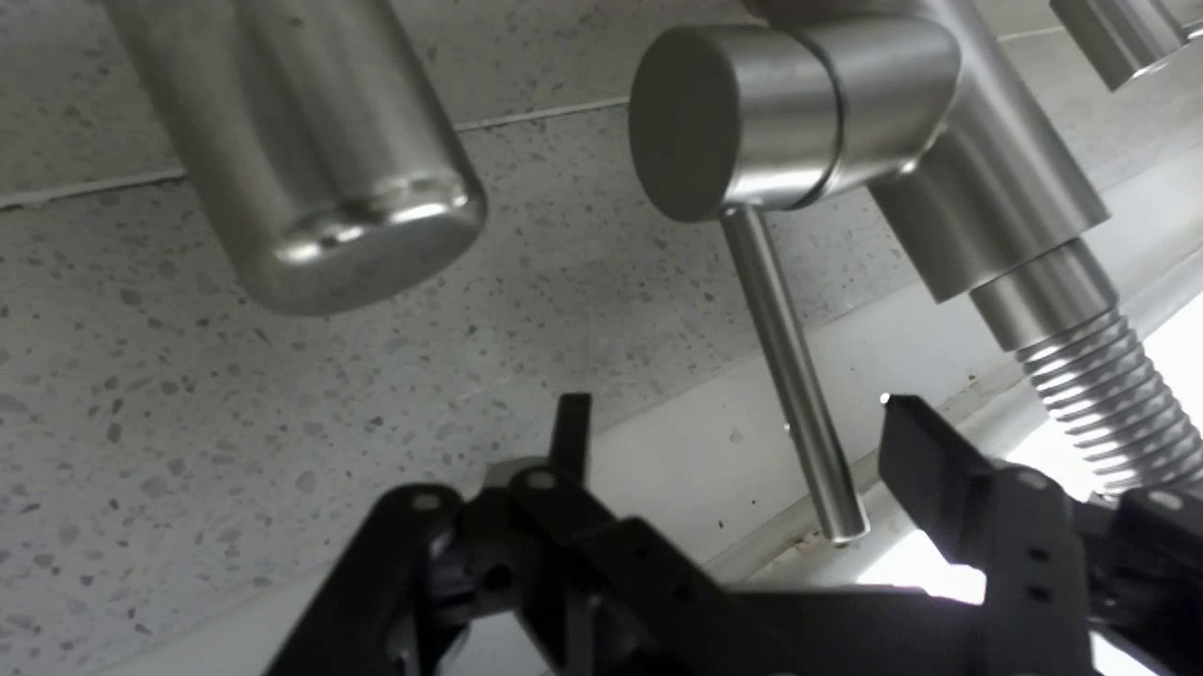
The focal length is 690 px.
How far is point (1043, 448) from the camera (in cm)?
22.9
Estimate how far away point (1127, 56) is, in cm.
27.8
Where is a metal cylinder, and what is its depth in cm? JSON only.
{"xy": [335, 181], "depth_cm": 10.1}
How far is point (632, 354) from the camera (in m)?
0.21
